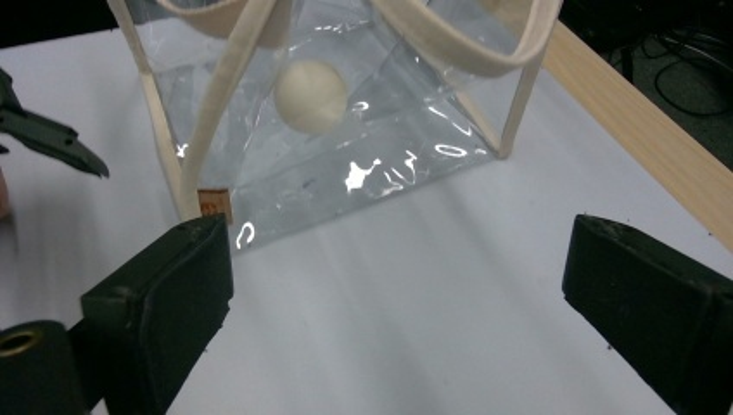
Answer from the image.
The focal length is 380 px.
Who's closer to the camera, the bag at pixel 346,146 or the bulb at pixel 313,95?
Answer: The bulb.
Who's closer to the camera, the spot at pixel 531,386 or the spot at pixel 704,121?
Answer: The spot at pixel 531,386.
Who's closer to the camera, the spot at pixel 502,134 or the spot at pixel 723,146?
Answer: The spot at pixel 502,134.
